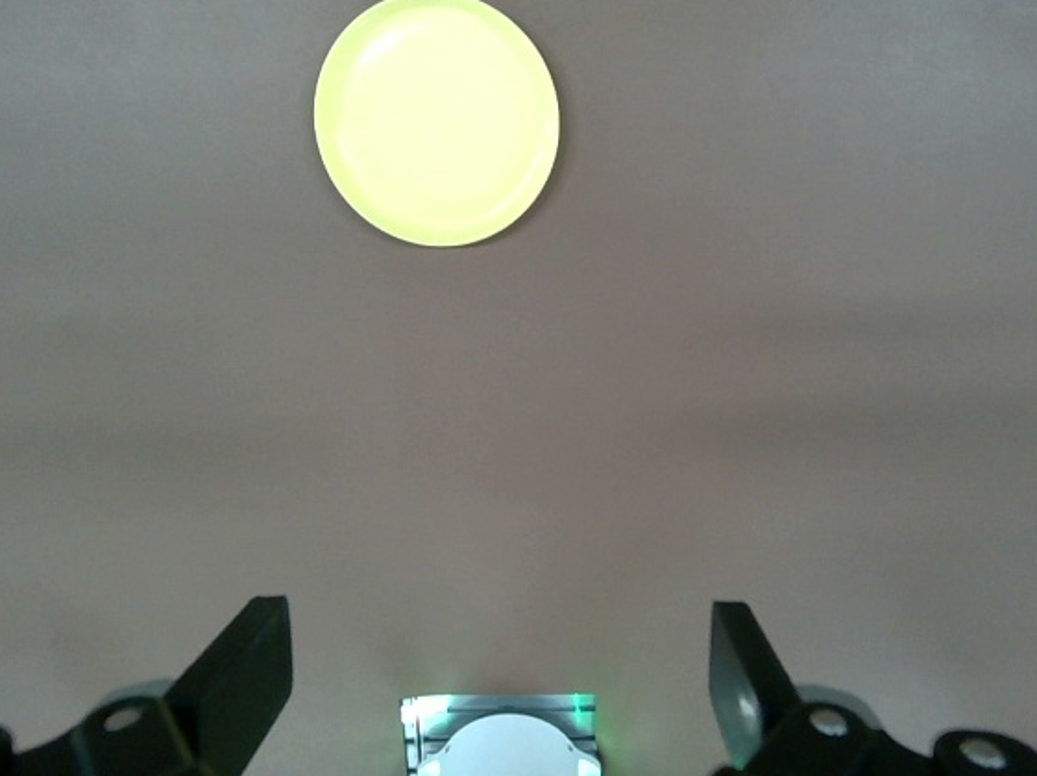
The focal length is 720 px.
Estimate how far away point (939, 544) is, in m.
0.67
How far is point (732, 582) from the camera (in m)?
0.68
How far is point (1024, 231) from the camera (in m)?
0.59
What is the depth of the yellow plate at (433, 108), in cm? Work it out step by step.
True size ≈ 18.4 cm
Edge pixels: (315, 118), (557, 118)
Size in the image = 557 - 315 = 242 px
Distance = focal length × true size / size in the image = 720 × 18.4 / 242 = 54.7 cm
